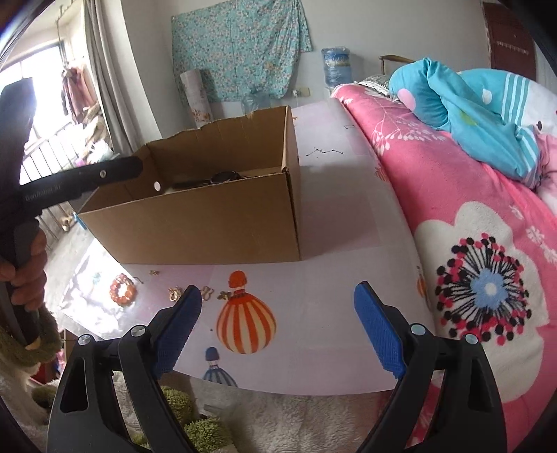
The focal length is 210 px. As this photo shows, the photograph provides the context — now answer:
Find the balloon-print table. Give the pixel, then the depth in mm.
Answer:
(330,216), 267 mm

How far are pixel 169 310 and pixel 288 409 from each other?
135 millimetres

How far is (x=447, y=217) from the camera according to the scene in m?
0.196

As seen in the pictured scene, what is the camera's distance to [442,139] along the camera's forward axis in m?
0.324

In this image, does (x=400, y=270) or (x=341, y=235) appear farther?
(x=341, y=235)

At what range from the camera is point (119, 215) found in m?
0.192

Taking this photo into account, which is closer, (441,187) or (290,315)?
(290,315)

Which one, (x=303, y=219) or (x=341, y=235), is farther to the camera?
(x=303, y=219)

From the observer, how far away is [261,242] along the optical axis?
20.9 centimetres

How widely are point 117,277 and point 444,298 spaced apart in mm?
429

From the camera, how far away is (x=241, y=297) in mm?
213

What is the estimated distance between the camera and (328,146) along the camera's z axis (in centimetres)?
39.2

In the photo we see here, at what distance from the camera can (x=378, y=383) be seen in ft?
0.419

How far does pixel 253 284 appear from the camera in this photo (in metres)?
0.222

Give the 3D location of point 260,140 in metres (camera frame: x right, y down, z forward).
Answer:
(-0.026, -0.156, 0.346)

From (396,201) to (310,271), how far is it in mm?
160

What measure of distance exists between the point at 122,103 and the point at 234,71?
107.1 centimetres

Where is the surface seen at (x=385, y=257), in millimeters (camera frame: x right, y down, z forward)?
(118, 28, 209)
